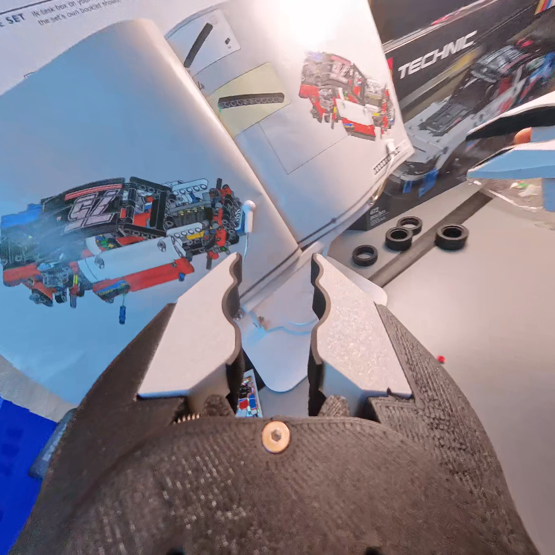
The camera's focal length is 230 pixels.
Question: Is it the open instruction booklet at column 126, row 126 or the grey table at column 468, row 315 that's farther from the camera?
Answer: The grey table.

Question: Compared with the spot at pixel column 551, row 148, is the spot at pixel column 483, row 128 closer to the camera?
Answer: Nope.

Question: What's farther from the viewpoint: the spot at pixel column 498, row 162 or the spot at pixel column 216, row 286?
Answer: The spot at pixel column 498, row 162.

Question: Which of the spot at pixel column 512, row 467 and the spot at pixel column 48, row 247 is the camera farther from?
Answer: The spot at pixel column 512, row 467.

